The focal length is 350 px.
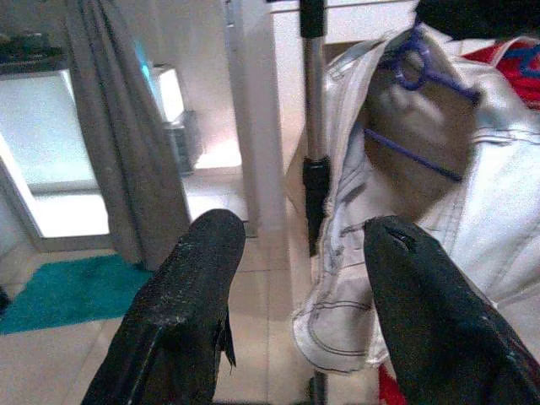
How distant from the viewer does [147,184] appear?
1037 millimetres

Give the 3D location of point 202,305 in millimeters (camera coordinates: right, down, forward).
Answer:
(-13, 19, 63)

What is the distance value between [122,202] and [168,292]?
109.8 cm

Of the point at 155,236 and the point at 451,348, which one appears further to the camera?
the point at 155,236

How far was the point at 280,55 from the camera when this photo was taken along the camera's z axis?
0.680 meters

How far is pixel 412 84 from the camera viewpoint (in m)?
0.315

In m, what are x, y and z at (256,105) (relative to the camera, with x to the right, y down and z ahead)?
(-0.058, -0.318, 1.099)

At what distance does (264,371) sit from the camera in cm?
93.3

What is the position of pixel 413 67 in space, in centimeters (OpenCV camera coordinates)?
(12.8, -12.6, 31.0)

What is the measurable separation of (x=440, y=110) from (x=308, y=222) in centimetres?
17.9

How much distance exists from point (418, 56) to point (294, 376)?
2.801 feet

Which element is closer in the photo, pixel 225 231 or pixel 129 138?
pixel 225 231

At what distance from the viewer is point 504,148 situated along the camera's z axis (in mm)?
215

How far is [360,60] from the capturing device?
1.039 ft

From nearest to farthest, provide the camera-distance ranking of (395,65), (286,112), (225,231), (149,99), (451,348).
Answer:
1. (451,348)
2. (225,231)
3. (395,65)
4. (286,112)
5. (149,99)

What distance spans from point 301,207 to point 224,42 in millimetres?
823

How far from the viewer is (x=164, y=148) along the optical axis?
1.001 metres

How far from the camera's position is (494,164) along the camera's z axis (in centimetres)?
21.6

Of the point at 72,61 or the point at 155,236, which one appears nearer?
the point at 72,61

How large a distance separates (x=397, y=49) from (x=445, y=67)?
52 mm

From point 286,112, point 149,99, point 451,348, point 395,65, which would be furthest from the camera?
point 149,99

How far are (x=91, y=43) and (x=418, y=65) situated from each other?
34.39 inches

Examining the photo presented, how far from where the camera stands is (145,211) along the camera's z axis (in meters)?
1.088
